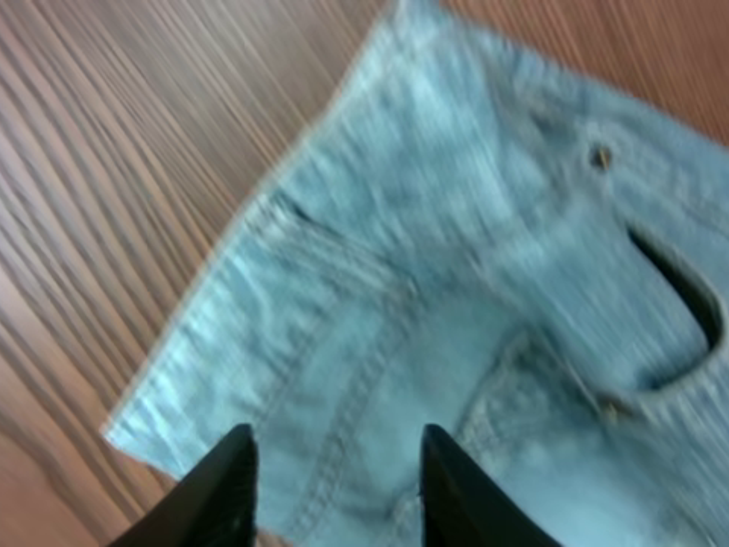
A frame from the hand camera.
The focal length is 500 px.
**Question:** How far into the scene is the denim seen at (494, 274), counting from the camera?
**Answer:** It's roughly 20.0 centimeters from the lens.

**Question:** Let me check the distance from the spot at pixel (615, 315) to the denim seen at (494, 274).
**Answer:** approx 5.6 centimeters

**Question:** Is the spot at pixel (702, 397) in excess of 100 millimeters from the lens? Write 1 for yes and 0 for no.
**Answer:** 1

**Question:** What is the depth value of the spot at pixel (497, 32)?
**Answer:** 18.9 centimeters or so.

